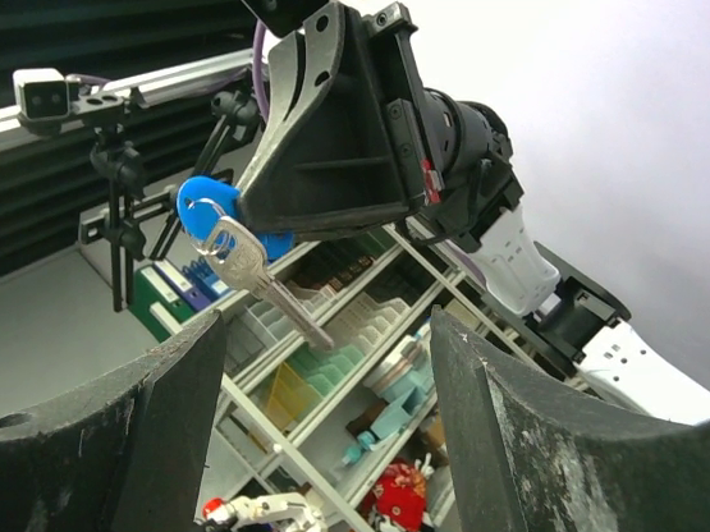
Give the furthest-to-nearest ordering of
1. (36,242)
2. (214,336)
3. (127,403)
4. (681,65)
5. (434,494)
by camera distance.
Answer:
(36,242) > (434,494) > (681,65) > (214,336) > (127,403)

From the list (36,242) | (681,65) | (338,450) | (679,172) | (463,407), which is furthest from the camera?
(36,242)

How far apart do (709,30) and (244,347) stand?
220.4 cm

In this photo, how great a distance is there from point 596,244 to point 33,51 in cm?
264.9

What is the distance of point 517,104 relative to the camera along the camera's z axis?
0.64m

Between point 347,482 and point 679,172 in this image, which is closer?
point 679,172

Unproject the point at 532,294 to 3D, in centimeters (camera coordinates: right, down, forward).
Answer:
(17.5, 2.8, 49.7)

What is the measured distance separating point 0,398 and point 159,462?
3017 mm

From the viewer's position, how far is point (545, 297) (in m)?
0.52

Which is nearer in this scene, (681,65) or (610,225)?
(681,65)

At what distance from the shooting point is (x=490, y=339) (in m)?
2.82

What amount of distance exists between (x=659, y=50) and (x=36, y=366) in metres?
3.00

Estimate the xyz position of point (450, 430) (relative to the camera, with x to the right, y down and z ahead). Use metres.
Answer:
(0.024, 0.041, 0.126)

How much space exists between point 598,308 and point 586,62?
28.5cm

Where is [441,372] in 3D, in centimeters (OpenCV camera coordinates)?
(2.3, 2.9, 13.6)

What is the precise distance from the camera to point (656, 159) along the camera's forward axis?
22.50 inches

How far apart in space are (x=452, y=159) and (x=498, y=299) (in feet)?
0.91

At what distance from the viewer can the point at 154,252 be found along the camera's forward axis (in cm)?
77.7

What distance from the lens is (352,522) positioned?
191.4 centimetres

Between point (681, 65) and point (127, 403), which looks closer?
point (127, 403)

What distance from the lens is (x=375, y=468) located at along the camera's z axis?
207.9 cm

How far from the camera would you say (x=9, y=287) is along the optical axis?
287.6cm

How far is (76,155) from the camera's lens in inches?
109.92
